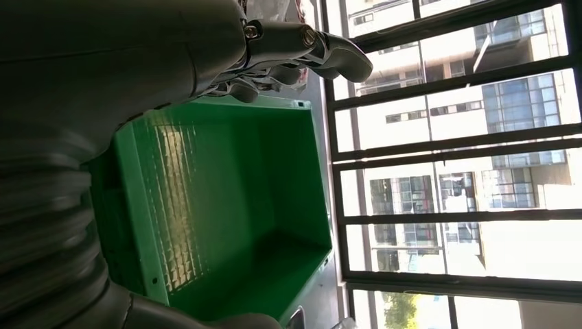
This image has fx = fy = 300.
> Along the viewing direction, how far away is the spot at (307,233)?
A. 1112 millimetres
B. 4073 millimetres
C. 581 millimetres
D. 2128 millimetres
C
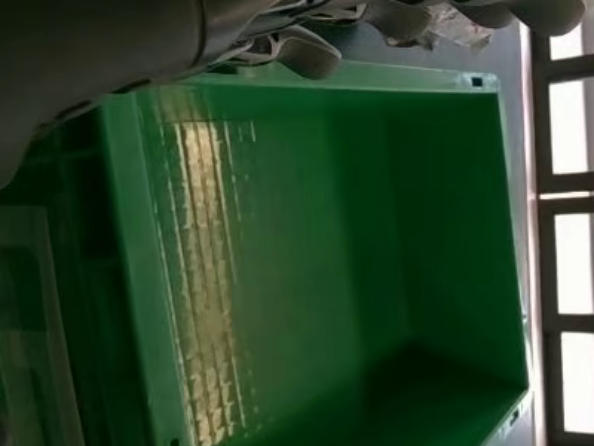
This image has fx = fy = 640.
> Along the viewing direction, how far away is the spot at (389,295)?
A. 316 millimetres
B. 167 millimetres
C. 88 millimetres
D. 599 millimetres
D
